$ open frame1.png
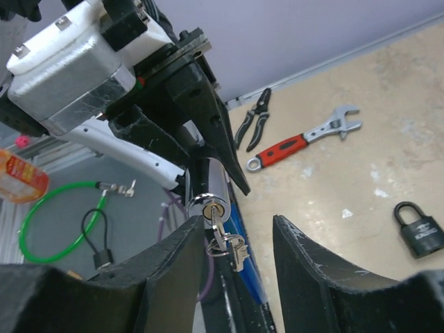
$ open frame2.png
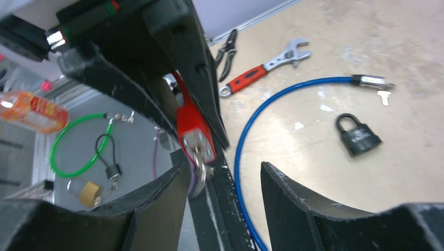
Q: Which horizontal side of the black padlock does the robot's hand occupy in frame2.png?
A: Left
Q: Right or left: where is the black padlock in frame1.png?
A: Right
